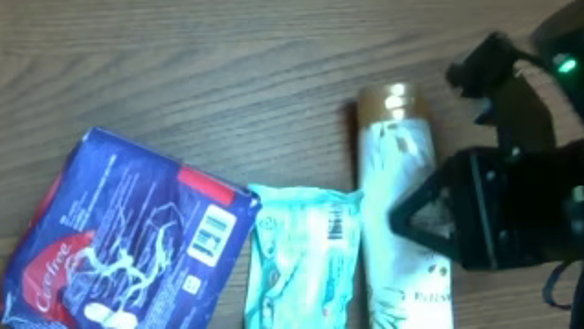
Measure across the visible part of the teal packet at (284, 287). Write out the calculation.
Actual size ≈ 6.9 cm
Opposite edges: (248, 287), (353, 287)
Size in the image = 353 - 248 = 105 px
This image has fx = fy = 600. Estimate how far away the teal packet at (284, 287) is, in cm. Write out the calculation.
Depth = focal length × actual size / size in the image = 600 × 6.9 / 105 = 39.4 cm
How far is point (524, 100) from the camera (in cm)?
35.8
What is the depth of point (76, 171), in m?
0.358
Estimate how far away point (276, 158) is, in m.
0.439
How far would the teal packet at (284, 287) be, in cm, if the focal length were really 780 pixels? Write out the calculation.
Depth = focal length × actual size / size in the image = 780 × 6.9 / 105 = 51.3 cm
